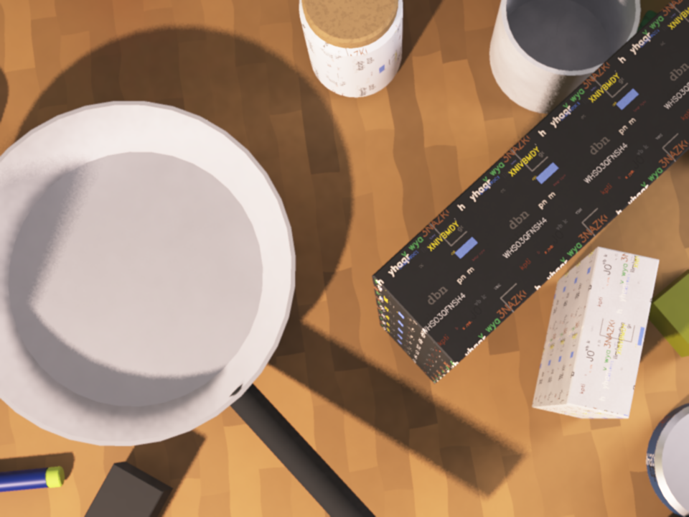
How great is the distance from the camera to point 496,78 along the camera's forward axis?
0.859 m

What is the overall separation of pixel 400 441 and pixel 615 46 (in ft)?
1.048

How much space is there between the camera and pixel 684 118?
554 millimetres

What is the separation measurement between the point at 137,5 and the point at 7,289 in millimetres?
232

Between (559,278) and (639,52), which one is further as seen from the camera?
(559,278)

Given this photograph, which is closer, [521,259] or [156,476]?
[521,259]

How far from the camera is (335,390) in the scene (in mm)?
838

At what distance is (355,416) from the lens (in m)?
0.835

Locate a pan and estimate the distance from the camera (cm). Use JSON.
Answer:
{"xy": [146, 283], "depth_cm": 85.0}

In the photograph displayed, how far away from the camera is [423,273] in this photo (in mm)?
550

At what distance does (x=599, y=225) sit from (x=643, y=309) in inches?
5.30

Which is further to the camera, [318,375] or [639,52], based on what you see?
[318,375]

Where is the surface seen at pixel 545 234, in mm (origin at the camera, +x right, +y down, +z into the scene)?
(94, -11, 550)

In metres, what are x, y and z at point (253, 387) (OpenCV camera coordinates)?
(-0.062, 0.088, 0.801)

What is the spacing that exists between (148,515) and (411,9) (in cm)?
41.0

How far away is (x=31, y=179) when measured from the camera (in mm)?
849

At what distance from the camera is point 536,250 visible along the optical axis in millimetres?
549

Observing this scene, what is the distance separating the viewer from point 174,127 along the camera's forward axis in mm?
837
